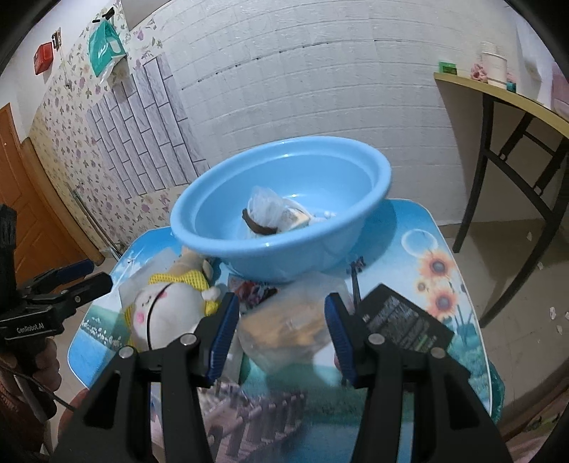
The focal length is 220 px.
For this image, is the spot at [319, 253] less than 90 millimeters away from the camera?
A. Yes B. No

B.

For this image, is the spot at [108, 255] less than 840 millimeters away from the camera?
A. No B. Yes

A.

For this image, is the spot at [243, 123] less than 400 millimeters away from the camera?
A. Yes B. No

B.

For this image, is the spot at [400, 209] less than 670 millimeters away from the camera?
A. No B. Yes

B.

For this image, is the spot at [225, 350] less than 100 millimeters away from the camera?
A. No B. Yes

B.

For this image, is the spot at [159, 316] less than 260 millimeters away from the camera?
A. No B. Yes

B.

